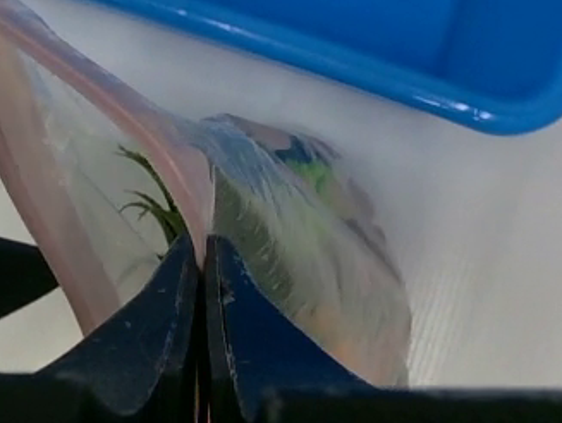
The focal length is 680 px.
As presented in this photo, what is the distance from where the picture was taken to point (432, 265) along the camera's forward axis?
1.492 feet

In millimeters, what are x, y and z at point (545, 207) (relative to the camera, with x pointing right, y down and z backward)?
(174, -4, -463)

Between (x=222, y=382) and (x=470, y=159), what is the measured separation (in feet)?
1.349

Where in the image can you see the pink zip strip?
(23, 107)

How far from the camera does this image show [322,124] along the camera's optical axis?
0.455 meters

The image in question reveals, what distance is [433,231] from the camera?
1.497ft

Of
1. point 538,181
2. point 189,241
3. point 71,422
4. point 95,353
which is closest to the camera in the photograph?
point 71,422

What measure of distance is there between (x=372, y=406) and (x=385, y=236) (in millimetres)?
423

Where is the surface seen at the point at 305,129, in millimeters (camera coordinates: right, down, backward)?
(15, -55, -454)

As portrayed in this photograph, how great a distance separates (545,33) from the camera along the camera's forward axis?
0.360m

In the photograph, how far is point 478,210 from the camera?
0.459 metres

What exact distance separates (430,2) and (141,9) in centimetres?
22.5

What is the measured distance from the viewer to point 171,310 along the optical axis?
0.099 metres

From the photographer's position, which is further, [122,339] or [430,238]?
[430,238]

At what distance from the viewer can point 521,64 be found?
372 millimetres

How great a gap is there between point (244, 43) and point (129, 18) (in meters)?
0.155

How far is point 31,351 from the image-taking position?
43.0 centimetres
